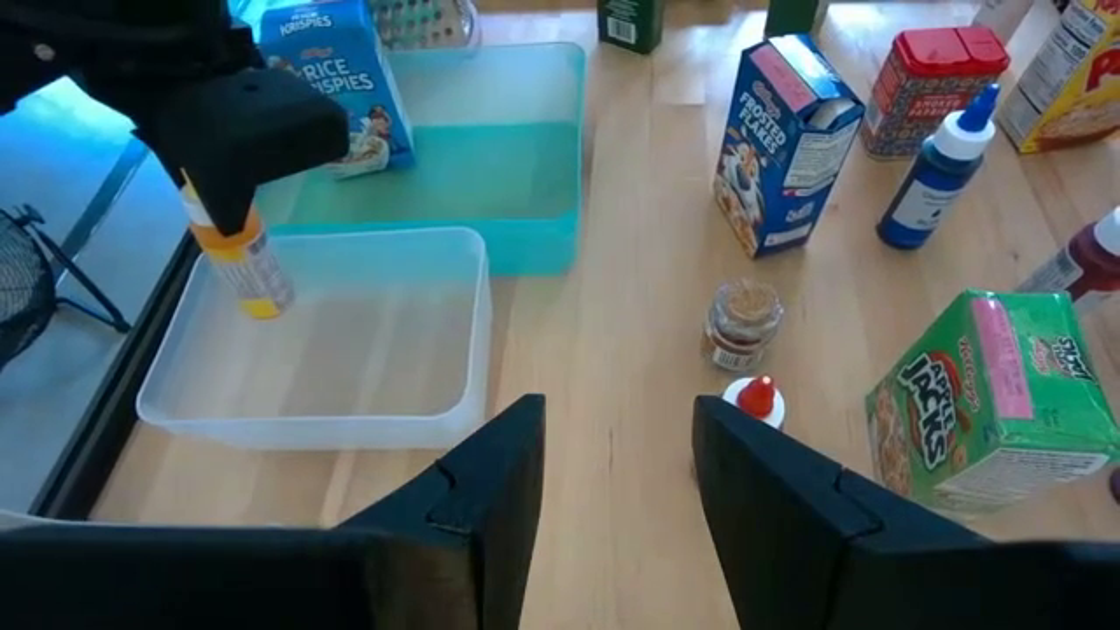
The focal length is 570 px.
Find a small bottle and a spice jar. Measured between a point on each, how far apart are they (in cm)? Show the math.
Small bottle: pixel (244, 265), depth ≈ 31.9 cm
Spice jar: pixel (744, 324), depth ≈ 31.8 cm
Gap across the image ≈ 28.5 cm
Depth gap = 31.9 - 31.8 = 0.1 cm
Distance = √(gap across the image² + depth gap²) = √(28.5² + 0.1²) = 28.5 cm
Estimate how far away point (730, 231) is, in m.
0.42
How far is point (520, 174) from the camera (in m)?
0.47
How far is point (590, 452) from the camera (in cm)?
34.1
